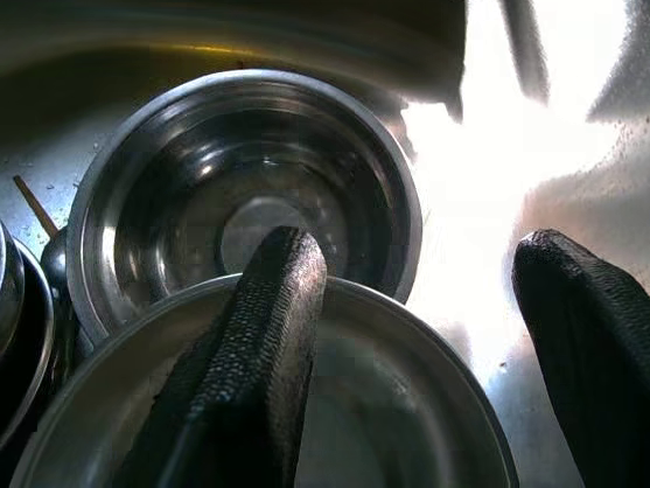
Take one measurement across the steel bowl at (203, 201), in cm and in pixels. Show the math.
Physical size ≈ 17.2 cm
Opposite edges: (70, 219), (410, 174)
Apparent size = √((410 − 70)² + (219 − 174)²) = 343 px
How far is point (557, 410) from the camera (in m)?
0.08
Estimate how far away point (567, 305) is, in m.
0.08
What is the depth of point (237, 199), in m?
0.31
